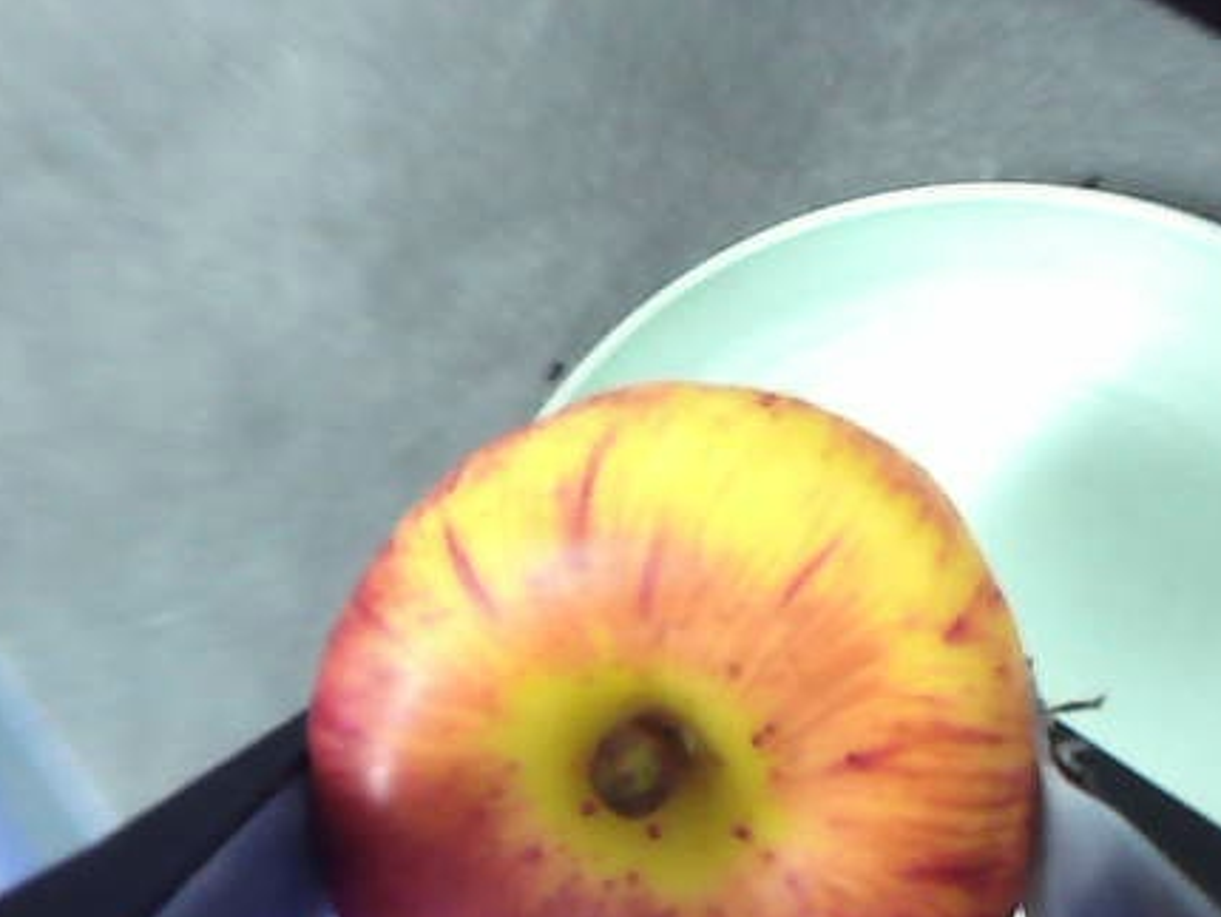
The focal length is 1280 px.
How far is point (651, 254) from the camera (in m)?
0.295
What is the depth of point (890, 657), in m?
0.116
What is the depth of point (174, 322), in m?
0.334
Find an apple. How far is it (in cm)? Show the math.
Pixel: (671, 748)
Endpoints: (312, 781), (1028, 726)
Size in the image = √((1028 − 312)² + (781 − 726)²) = 718 px
Real size ≈ 6.8 cm
Distance = focal length × real size ÷ size in the image = 1280 × 6.8 ÷ 718 = 12.1 cm
